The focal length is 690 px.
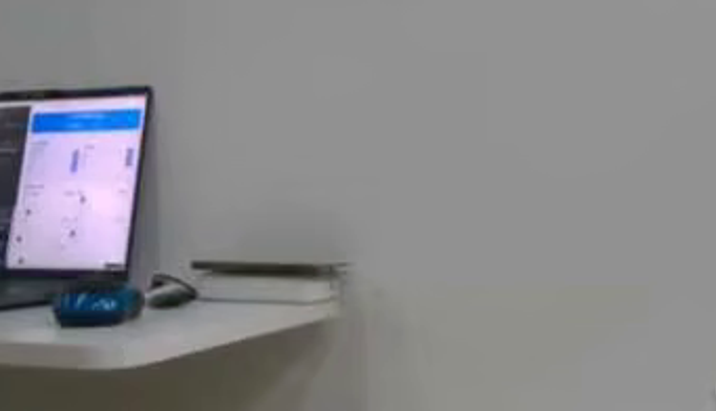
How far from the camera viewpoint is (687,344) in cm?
63.2

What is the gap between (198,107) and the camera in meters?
0.835

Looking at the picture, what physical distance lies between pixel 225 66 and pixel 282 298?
0.971 feet

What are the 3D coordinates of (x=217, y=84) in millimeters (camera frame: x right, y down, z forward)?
(-156, -135, 829)

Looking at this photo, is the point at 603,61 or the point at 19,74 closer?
the point at 603,61

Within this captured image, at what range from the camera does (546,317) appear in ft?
2.235

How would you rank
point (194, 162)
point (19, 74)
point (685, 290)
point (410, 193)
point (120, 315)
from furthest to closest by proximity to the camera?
1. point (19, 74)
2. point (194, 162)
3. point (410, 193)
4. point (685, 290)
5. point (120, 315)

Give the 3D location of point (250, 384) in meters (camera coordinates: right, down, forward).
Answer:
(-0.119, 0.204, 0.790)

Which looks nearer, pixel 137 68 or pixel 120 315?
pixel 120 315

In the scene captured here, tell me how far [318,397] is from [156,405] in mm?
202

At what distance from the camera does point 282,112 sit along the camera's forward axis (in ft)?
2.619

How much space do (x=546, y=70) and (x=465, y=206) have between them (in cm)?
16.2

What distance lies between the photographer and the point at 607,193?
2.192ft

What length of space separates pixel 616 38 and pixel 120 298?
0.513m

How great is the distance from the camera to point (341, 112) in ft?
2.539

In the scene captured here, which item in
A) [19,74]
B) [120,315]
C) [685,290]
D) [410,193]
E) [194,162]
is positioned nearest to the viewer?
[120,315]

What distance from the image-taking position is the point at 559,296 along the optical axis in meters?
0.678

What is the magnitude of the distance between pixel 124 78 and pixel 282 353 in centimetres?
37.6

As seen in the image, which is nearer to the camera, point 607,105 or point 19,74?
point 607,105

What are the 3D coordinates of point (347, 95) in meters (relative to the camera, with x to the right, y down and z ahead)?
(-0.008, -0.118, 0.772)

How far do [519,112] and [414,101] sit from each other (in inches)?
4.45

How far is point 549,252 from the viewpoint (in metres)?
0.685

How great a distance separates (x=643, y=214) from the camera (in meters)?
0.655
